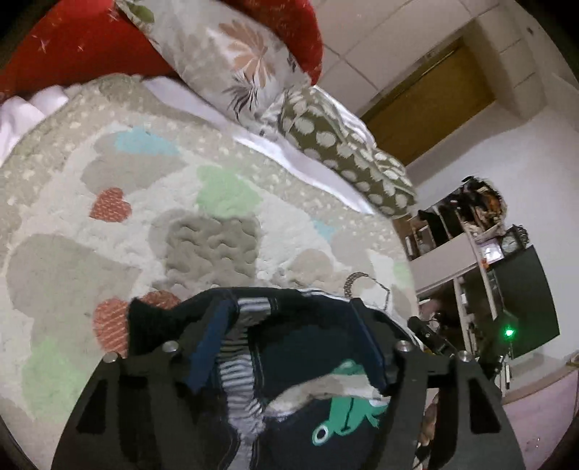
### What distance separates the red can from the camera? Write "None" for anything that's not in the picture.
None

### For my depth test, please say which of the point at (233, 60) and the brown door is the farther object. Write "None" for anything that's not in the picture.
The brown door

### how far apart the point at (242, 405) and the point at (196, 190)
23.1 cm

